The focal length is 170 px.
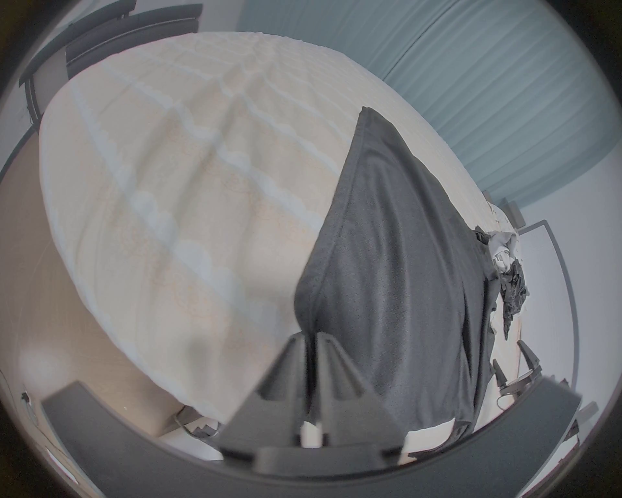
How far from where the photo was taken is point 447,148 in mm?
729

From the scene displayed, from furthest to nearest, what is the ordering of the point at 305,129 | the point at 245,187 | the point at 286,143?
the point at 305,129, the point at 286,143, the point at 245,187

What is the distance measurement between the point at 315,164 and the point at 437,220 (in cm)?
21.0

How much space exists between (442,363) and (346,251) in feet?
0.600

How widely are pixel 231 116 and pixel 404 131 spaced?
43.4 centimetres

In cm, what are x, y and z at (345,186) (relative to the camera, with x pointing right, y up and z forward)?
(3.5, 6.0, 15.5)

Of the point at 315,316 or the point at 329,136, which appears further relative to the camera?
the point at 329,136

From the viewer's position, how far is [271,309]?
0.095m

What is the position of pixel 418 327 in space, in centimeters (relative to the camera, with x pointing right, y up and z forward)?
(10.6, -7.7, 13.7)

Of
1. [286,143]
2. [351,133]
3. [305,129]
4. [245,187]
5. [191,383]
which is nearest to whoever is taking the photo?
[191,383]

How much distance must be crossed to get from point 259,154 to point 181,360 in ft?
0.508

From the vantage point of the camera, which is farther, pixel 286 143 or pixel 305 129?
pixel 305 129

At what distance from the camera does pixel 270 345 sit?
88mm

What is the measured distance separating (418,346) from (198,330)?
0.588 ft

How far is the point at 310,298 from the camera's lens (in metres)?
0.106

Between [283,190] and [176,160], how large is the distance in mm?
85

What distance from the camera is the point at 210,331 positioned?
0.254 ft

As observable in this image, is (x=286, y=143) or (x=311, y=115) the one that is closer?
(x=286, y=143)

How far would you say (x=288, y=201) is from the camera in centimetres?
12.5

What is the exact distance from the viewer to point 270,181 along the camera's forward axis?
0.124 metres

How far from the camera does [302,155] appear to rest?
0.149 metres

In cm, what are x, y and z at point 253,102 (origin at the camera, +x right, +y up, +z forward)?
(-6.3, 16.6, 14.8)

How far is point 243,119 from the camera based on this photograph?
0.133m
